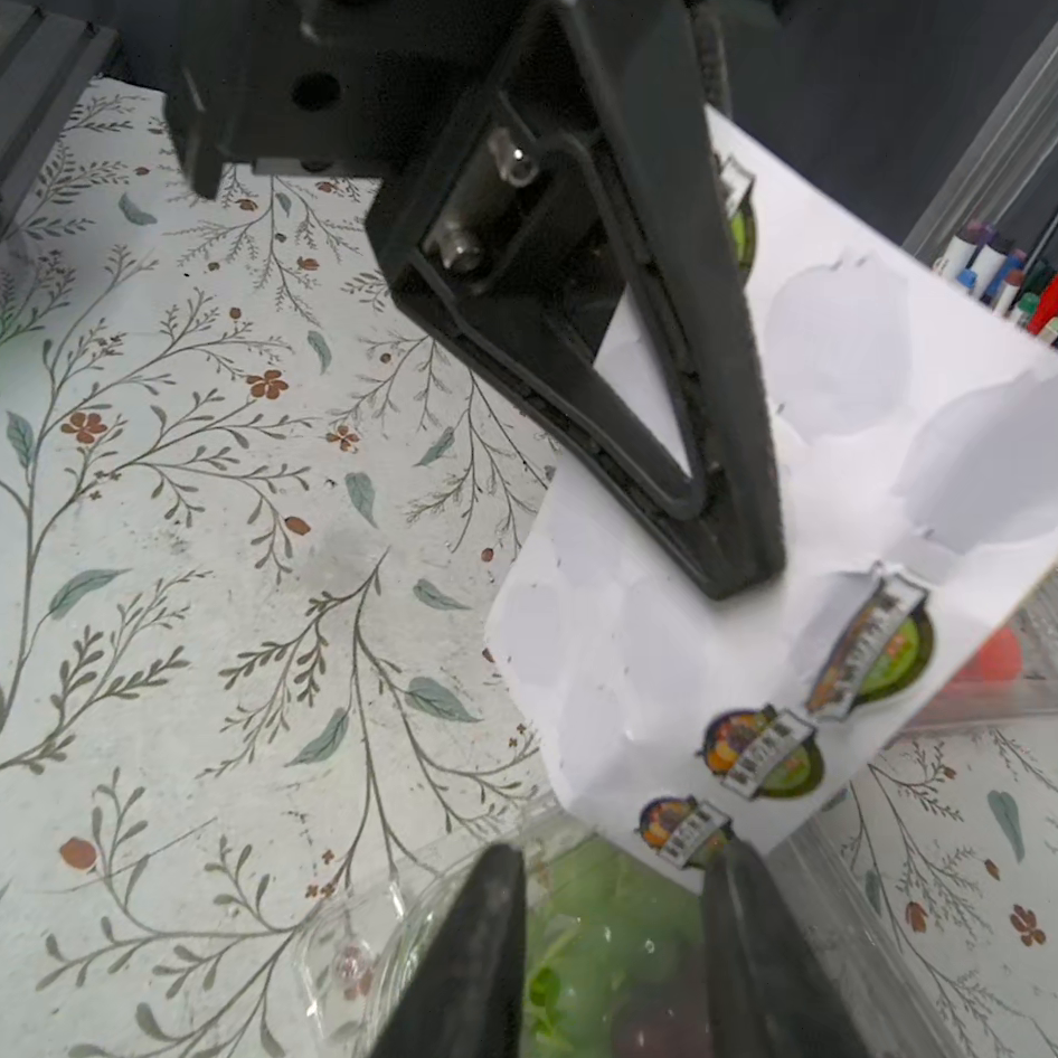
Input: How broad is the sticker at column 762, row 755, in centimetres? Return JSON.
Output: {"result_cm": 1.2}
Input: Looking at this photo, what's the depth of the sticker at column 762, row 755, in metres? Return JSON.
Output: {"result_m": 0.108}
